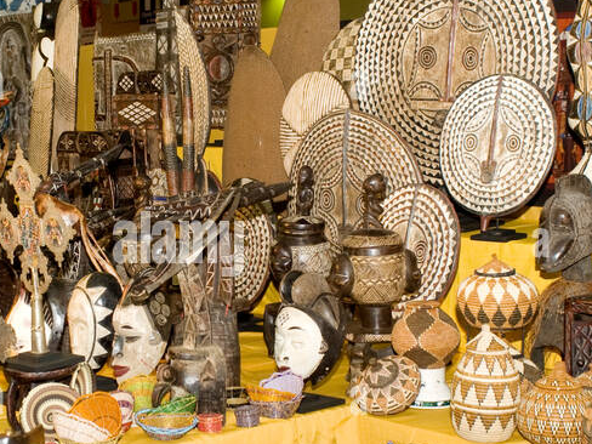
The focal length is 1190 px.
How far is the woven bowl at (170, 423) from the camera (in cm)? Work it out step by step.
Endpoints: (136, 422), (196, 426)
Real span: about 17.3 cm
Span in the image = sqrt((196 - 136)^2 + (426 - 422)^2) = 60 px
Distance from the camera = focal length * real span / span in the image = 1190 * 17.3 / 60 = 343.1 cm
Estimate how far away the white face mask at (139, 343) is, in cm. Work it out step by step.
Endpoints: (132, 303), (132, 378)
Real span: about 24.2 cm
Span in the image = 378 - 303 = 75 px
Distance from the camera = focal length * real span / span in the image = 1190 * 24.2 / 75 = 384.0 cm
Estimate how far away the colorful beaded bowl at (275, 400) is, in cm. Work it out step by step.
Endpoints: (248, 390), (302, 398)
Real span: about 16.5 cm
Span in the image = sqrt((302 - 248)^2 + (398 - 390)^2) = 55 px
Distance from the camera = focal length * real span / span in the image = 1190 * 16.5 / 55 = 357.0 cm
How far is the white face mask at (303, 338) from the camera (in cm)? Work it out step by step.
Endpoints: (300, 309), (300, 377)
Real span: about 21.9 cm
Span in the image = 377 - 309 = 68 px
Distance from the camera = focal length * real span / span in the image = 1190 * 21.9 / 68 = 383.2 cm
